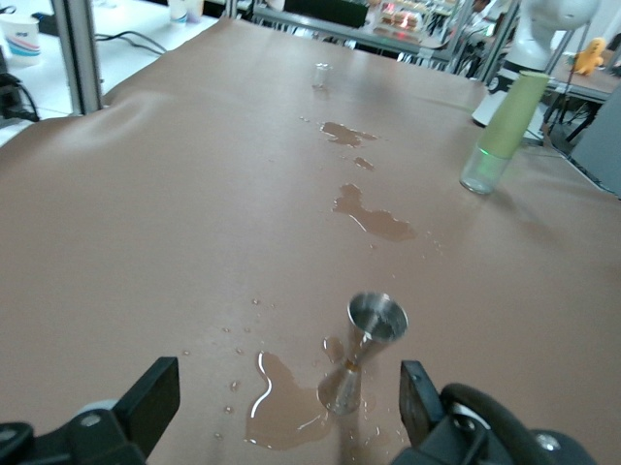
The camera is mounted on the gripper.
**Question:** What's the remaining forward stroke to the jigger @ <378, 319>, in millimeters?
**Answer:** 136

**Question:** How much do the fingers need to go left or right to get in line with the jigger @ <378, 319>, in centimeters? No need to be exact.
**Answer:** right 6

